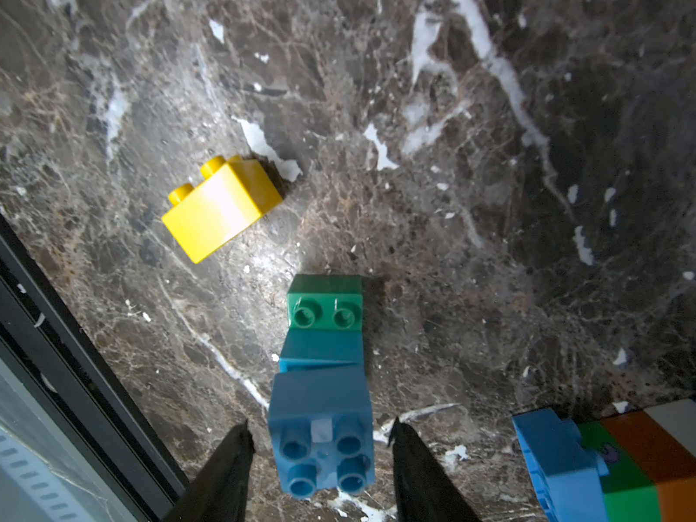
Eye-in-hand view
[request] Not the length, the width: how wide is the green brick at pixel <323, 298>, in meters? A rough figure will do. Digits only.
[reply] 0.03
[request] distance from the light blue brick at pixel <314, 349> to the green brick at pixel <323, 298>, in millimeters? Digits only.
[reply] 19
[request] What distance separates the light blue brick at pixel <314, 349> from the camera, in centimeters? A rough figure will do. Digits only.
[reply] 11
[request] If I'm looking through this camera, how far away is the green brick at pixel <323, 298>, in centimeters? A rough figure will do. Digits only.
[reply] 12
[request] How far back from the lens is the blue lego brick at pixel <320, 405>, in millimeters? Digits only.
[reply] 87
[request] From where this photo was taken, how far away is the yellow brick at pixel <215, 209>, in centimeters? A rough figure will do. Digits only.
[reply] 10
